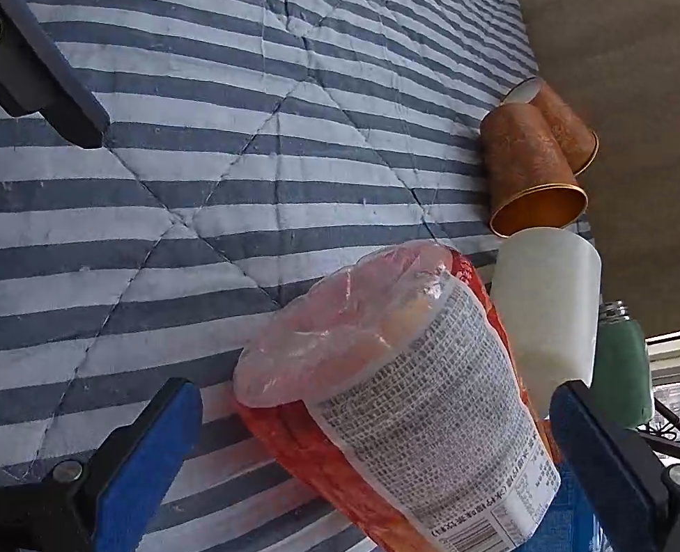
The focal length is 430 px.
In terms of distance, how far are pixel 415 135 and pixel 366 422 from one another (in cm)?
20.5

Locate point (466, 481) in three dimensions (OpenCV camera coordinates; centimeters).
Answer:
(3.4, 5.7, 10.5)

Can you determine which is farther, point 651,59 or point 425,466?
point 651,59

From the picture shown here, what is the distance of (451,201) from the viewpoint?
0.267m

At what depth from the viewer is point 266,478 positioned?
0.144 meters

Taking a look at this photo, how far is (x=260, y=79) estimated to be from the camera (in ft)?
0.589

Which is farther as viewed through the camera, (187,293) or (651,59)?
(651,59)

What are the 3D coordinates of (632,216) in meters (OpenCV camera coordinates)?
(0.367, -0.072, 0.447)

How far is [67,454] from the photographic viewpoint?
0.101 meters

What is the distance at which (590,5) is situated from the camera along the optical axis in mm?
443

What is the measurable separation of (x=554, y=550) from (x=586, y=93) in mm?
533

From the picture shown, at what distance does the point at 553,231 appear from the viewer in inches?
9.55

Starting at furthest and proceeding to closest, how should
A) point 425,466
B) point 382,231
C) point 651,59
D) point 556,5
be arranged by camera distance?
1. point 556,5
2. point 651,59
3. point 382,231
4. point 425,466

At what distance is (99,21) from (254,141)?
0.086 m

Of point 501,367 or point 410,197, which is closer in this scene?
point 501,367

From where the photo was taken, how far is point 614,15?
0.423 m

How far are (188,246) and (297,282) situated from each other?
4.9 cm

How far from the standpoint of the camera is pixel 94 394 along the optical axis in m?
0.112

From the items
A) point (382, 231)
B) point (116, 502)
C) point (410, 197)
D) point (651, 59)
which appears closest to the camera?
point (116, 502)

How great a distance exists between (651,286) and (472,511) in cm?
48.1

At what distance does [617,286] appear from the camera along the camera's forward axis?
465 millimetres

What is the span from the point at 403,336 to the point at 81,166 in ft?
0.379

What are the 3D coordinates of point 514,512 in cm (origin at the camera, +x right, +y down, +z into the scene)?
(5.3, 7.5, 11.2)
